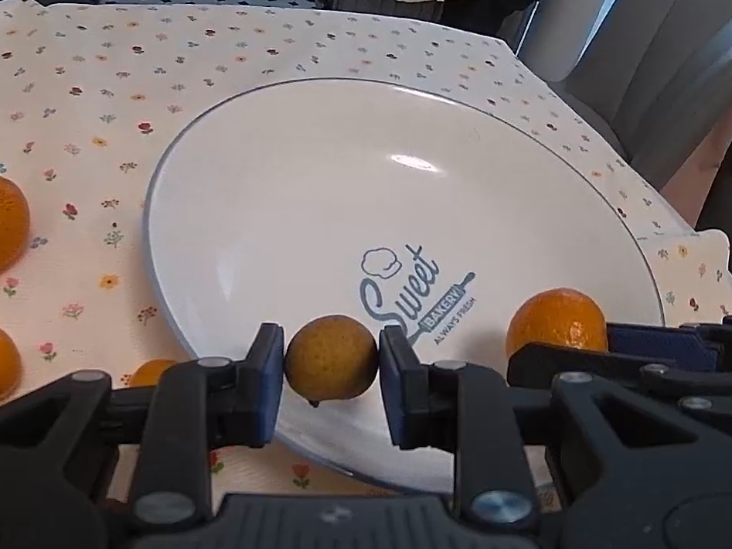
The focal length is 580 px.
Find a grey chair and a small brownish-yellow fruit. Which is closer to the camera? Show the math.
Grey chair: pixel (680, 58), depth ≈ 92.1 cm
Small brownish-yellow fruit: pixel (330, 357), depth ≈ 13.1 cm
Comparison: 13.1 < 92.1
Answer: small brownish-yellow fruit
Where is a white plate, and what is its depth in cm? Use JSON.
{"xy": [309, 182], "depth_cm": 25.9}
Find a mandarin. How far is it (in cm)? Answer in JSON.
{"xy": [556, 322], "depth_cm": 17.7}
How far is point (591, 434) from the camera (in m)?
0.072
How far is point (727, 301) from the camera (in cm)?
28.5
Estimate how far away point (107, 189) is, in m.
0.243
